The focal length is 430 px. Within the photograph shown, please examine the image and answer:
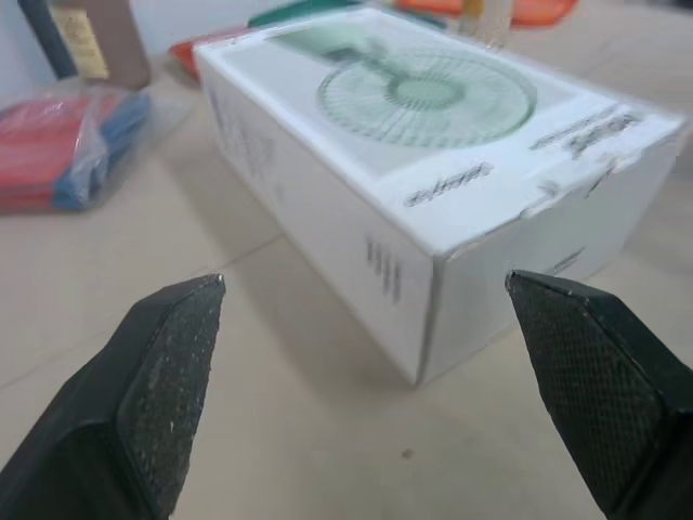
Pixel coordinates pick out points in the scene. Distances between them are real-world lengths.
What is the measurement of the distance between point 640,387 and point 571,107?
0.562 ft

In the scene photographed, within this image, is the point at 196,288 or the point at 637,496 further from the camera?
the point at 196,288

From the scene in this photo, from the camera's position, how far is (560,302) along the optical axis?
0.262 ft

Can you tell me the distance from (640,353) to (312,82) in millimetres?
212

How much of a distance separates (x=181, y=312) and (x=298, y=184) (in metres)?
0.15

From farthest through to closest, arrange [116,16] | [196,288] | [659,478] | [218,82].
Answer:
[116,16], [218,82], [196,288], [659,478]

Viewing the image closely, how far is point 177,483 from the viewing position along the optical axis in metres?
0.07

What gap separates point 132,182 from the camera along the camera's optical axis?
331 millimetres

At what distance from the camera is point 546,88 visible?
21.0 cm

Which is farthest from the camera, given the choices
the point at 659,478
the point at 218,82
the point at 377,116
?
the point at 218,82

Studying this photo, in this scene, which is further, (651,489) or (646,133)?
(646,133)

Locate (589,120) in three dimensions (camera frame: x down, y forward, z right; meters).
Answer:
(-0.060, 0.184, 0.107)

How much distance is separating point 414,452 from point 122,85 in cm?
45.4

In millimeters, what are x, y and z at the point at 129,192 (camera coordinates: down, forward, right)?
(-50, 321, -164)

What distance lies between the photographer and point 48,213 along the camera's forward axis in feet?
1.00

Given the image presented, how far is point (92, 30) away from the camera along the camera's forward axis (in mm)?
397

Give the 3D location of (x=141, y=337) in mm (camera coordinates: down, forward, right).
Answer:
(12, 65, -32)

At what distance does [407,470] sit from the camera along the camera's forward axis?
164mm

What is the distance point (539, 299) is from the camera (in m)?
0.09

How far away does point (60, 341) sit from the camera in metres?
0.22

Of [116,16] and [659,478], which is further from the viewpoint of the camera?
[116,16]

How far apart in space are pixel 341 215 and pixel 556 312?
0.12 meters

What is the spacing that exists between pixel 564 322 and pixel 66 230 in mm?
319
